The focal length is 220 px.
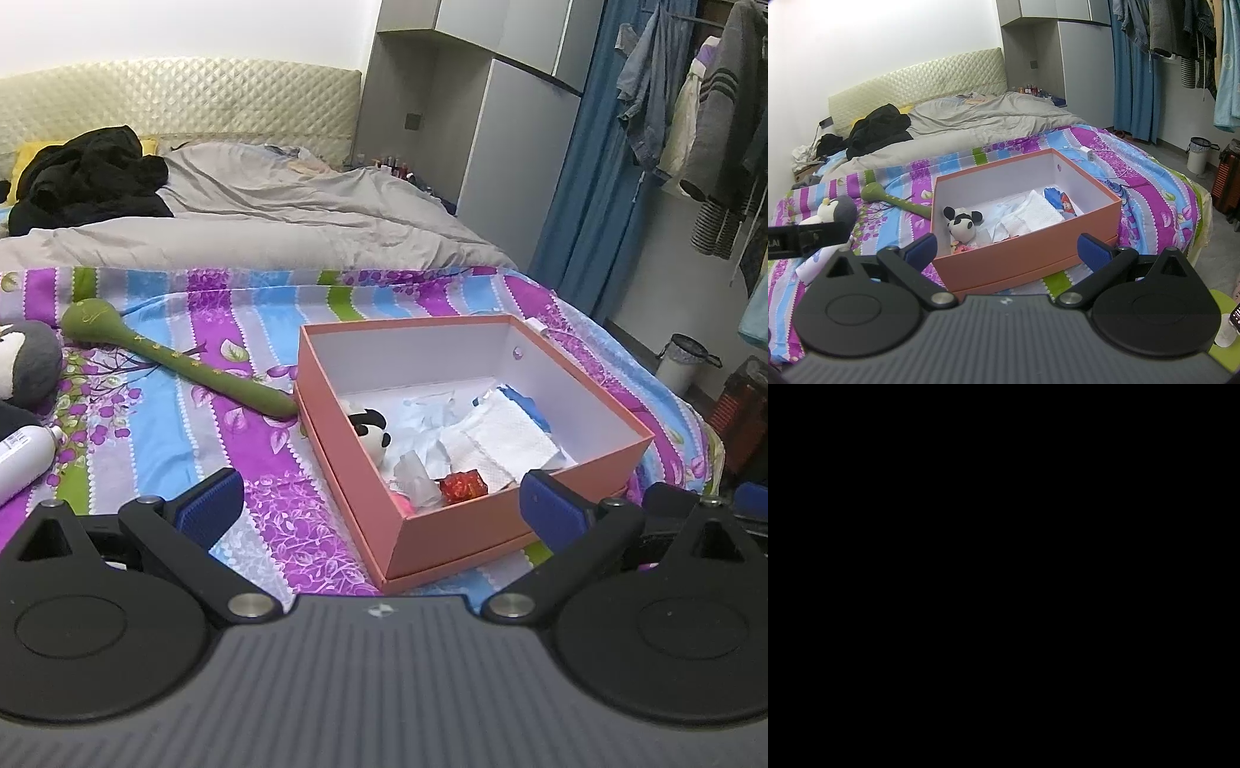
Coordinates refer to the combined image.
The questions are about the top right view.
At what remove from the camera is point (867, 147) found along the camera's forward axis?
1.057m

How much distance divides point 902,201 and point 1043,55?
82.02 inches

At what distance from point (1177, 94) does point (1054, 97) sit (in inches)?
52.29

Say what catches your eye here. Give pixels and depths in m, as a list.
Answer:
- white folded cloth [1034,212]: 0.473 m
- pink box [1028,260]: 0.348 m
- small black-and-white mouse plush [963,226]: 0.476 m

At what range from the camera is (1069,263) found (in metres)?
0.383

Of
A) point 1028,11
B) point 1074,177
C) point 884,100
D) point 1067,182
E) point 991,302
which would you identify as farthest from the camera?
point 884,100

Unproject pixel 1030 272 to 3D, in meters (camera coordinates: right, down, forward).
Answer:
(0.041, 0.158, 0.362)

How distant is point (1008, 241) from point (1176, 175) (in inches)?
22.66

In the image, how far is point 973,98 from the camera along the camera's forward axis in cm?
142.8

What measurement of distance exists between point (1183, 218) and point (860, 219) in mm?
984

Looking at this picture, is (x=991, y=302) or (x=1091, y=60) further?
(x=1091, y=60)

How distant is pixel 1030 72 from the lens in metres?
2.191

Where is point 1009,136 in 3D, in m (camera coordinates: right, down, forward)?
(0.011, -0.202, 0.962)

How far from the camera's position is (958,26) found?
176.1 cm

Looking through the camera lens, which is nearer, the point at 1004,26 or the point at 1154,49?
the point at 1154,49

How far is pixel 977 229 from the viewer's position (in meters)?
0.523

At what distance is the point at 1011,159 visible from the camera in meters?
0.601

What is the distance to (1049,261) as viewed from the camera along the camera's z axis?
36.5cm
